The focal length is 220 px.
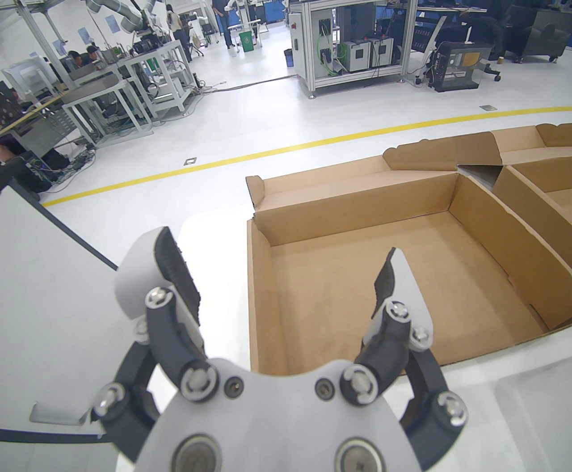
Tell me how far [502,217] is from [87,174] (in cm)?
344.3

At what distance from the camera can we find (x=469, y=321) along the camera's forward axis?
0.745ft

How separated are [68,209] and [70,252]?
88.86 inches

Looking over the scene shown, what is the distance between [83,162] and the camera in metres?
2.676

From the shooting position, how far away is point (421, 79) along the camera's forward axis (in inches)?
96.91

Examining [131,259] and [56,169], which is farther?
[56,169]

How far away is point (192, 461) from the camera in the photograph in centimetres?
4.4

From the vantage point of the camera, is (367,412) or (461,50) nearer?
(367,412)

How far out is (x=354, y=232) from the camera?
1.108ft

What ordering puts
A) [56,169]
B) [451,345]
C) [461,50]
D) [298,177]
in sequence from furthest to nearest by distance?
[56,169]
[461,50]
[298,177]
[451,345]

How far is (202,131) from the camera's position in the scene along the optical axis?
2651 mm

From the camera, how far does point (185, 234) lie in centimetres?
40.6

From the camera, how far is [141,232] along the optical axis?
5.042 feet

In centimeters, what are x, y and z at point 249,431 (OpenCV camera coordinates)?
(-0.7, 4.6, 4.9)

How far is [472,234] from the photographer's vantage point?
29.3cm

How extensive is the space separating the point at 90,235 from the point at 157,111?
2700 millimetres

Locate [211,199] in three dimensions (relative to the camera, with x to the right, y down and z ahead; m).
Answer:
(-0.531, -0.307, 1.671)

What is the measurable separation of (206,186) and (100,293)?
4.758ft

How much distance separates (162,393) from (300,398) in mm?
267

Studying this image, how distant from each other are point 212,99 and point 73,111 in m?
1.996

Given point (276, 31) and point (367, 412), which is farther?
point (276, 31)

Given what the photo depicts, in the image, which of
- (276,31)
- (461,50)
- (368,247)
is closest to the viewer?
(368,247)

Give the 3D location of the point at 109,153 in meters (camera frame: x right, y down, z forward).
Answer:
(-2.258, -1.130, 2.734)
